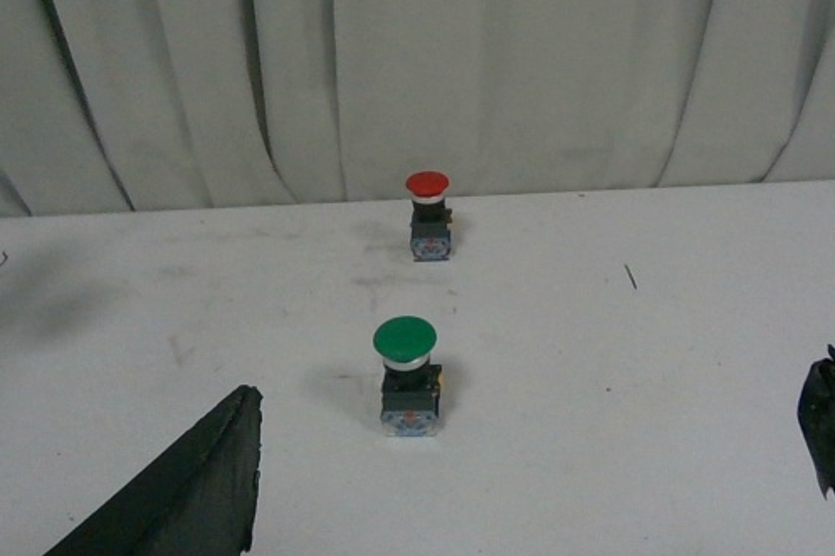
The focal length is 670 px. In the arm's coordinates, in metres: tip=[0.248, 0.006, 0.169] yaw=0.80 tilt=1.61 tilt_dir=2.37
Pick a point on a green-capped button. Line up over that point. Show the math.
Green-capped button: pixel (407, 372)
Spot straight below the gripper: below the picture
Gap right in the picture ~ -0.045 m
Gap up in the picture ~ 0.238 m
Picture right, in the arm's axes = (cos(yaw), sin(yaw)) = (cos(0.80), sin(0.80)) = (0.697, 0.717)
Picture up, in the arm's axes = (-sin(yaw), cos(yaw)) = (-0.717, 0.697)
Move = gap right * picture right + gap up * picture up = -0.045 * (0.697, 0.717) + 0.238 * (-0.717, 0.697) = (-0.202, 0.134) m
Goal = tip + move = (0.248, 0.006) + (-0.202, 0.134) = (0.046, 0.140) m
Length of the move = sqrt((-0.202)**2 + 0.134**2) = 0.242 m
Already lined up (within 0.02 m)? 0.242 >= 0.02, so no
